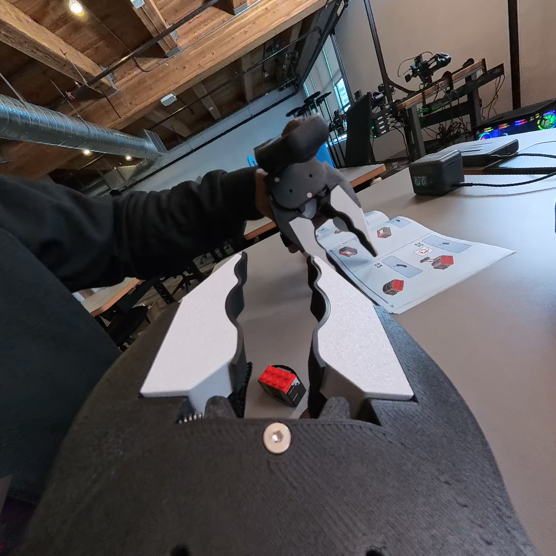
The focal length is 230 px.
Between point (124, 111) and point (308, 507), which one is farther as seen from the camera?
point (124, 111)

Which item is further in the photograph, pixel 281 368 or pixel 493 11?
pixel 493 11

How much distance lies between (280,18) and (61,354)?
540.9 centimetres

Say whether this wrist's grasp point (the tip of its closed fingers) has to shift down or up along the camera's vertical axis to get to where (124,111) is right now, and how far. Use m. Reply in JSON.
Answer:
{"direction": "up", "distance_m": 2.847}

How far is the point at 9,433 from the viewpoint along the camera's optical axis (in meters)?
0.187

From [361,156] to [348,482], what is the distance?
1606 mm

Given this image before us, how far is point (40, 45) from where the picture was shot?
252.8cm

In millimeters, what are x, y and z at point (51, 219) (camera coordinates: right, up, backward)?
(-288, 74, -296)

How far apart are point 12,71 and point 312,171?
4850 mm

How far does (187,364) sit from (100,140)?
199.54 inches

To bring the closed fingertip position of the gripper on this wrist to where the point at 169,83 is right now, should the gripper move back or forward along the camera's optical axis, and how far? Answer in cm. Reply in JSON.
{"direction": "forward", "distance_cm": 375.5}

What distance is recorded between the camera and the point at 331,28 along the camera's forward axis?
261.9cm

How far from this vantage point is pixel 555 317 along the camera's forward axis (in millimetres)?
158

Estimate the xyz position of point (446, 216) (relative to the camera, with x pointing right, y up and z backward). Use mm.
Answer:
(242, 88, -334)

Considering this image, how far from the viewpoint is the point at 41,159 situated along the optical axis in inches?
154.90

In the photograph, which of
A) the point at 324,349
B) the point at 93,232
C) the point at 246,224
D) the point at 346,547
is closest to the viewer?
the point at 346,547

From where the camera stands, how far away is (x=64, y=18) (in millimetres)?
2747

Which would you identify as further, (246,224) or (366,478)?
(246,224)

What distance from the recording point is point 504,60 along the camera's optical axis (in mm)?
2217

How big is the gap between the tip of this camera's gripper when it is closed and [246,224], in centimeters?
133.1

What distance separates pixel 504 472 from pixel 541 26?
343.5 centimetres

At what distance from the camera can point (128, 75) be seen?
3.816 metres

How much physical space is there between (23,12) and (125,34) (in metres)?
1.161

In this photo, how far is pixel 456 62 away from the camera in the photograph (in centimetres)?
262.2

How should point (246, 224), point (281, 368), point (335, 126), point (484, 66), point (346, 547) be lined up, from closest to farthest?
point (346, 547)
point (281, 368)
point (246, 224)
point (484, 66)
point (335, 126)

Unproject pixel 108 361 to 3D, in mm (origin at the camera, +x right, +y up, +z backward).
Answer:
(-211, -104, -290)

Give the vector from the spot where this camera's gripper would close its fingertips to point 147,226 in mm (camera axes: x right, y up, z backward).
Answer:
(-190, 61, -190)
